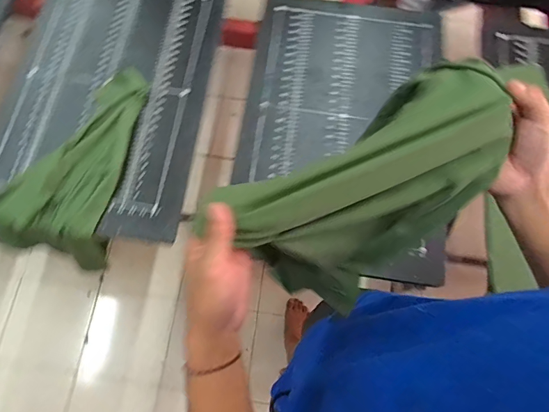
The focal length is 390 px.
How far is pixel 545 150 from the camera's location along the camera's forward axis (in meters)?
0.386

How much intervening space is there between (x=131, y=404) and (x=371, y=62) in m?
1.443

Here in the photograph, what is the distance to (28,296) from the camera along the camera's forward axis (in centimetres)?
148.6

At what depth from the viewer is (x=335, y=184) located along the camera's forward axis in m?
0.346

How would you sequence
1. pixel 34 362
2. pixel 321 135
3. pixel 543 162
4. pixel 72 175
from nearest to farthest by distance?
pixel 543 162
pixel 72 175
pixel 321 135
pixel 34 362

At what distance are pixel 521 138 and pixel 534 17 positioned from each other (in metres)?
0.805

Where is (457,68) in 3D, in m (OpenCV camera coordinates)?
(0.174, -0.131, 0.383)

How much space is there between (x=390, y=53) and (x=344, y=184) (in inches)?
24.69

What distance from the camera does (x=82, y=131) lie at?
0.720 metres

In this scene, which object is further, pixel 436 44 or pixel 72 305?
pixel 72 305

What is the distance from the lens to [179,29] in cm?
85.9

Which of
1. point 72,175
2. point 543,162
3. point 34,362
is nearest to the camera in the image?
point 543,162

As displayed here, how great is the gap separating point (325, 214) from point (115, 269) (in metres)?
1.524

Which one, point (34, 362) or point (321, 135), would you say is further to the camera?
point (34, 362)

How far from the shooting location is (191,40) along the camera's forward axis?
856mm

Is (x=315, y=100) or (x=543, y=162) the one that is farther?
(x=315, y=100)

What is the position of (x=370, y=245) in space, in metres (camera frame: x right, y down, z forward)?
(0.106, 0.043, 0.439)

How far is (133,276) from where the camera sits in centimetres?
168.7

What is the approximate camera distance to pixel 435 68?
1.311 ft

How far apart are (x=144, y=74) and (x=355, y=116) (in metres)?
0.446

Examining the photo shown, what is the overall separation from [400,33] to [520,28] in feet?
0.917

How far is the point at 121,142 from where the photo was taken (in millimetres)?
735

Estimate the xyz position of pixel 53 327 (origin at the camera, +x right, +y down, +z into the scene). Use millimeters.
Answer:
(-864, 475, 1483)
